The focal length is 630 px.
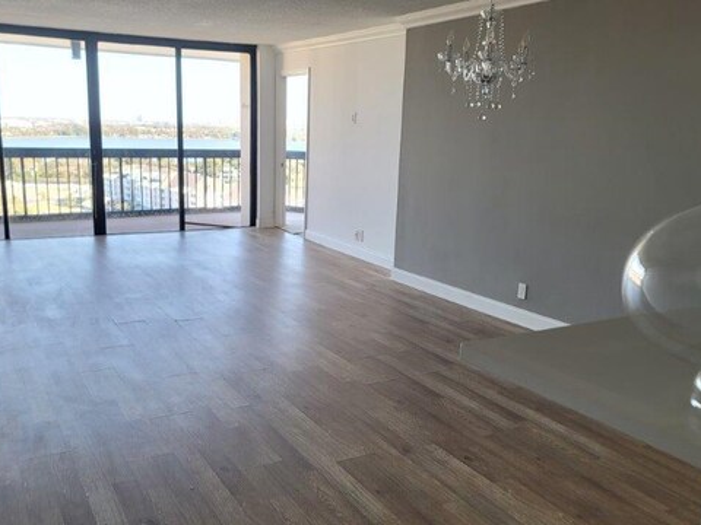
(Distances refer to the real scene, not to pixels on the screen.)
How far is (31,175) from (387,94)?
504 centimetres

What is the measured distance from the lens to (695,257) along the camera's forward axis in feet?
3.44

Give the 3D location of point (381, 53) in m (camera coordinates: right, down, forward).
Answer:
(0.31, -2.07, 6.24)

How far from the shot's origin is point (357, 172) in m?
6.81

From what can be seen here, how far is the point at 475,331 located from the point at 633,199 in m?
1.38

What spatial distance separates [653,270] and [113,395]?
287cm

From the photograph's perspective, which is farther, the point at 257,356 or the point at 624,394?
the point at 257,356

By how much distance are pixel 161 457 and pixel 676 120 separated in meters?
3.28

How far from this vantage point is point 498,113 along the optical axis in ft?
15.7

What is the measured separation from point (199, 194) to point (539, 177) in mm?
5999

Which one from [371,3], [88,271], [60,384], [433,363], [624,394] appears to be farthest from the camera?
[88,271]

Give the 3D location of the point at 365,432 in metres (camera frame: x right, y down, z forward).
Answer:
(0.07, 0.81, 3.01)

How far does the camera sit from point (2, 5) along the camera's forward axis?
548cm

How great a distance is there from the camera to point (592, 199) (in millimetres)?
4192

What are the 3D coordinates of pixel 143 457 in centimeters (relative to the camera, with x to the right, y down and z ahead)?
(-89, 84, 267)

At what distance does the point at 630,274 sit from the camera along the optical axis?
1.10 metres

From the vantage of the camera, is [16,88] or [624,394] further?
[16,88]

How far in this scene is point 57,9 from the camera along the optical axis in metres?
5.66

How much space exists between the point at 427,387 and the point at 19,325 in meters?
2.82

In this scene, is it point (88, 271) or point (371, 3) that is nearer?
point (371, 3)

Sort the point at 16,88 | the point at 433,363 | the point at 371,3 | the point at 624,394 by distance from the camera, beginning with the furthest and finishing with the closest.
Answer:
the point at 16,88 > the point at 371,3 > the point at 433,363 > the point at 624,394

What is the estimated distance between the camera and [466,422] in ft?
10.4

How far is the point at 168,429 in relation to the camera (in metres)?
2.92
